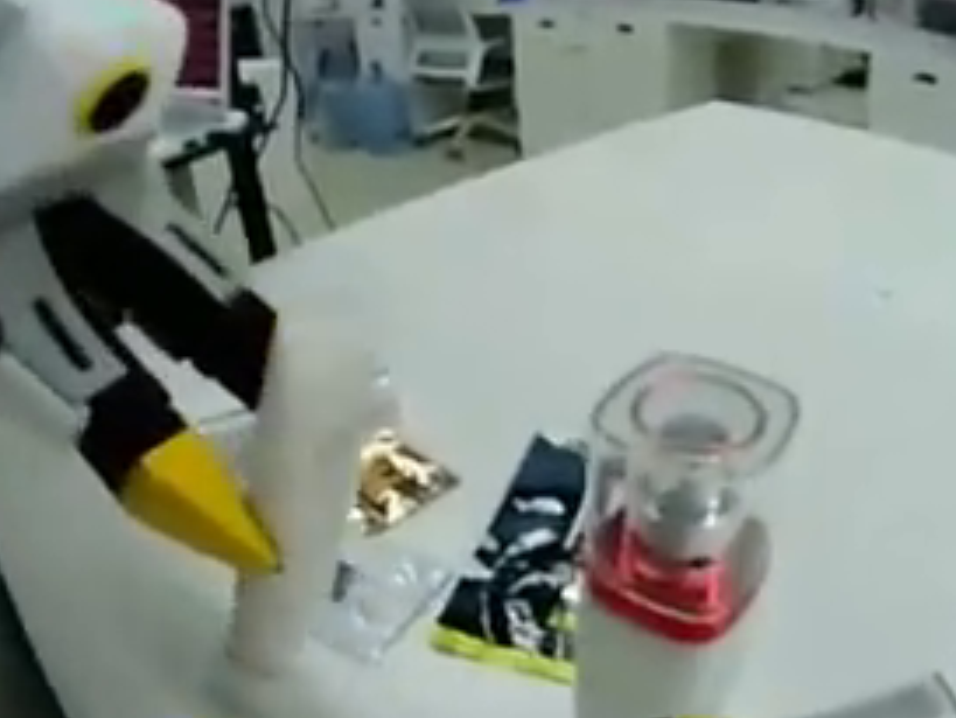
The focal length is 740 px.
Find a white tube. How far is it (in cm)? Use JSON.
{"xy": [327, 397], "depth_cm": 19.1}
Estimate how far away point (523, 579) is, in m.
0.32
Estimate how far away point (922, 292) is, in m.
0.51
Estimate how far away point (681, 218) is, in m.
0.66
